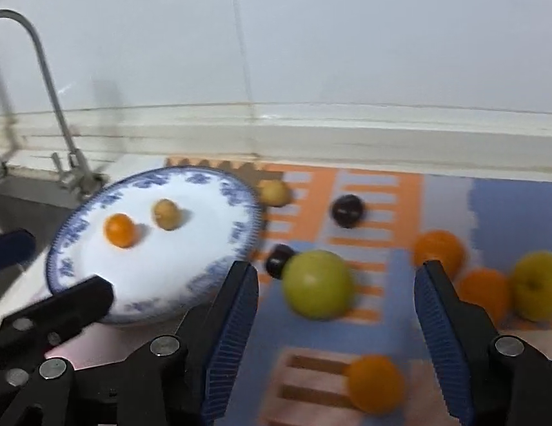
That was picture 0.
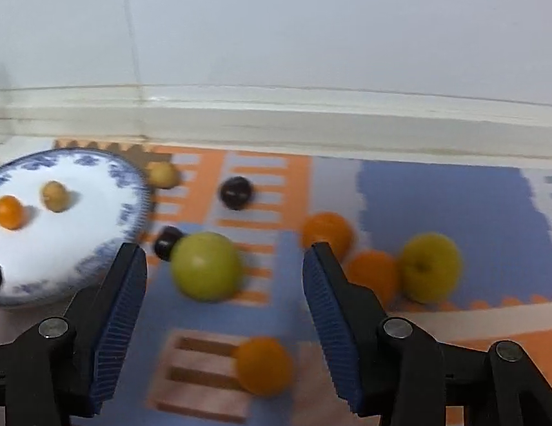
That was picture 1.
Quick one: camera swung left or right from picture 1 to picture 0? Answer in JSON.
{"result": "left"}
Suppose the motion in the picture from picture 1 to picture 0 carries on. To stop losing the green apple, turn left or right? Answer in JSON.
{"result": "right"}
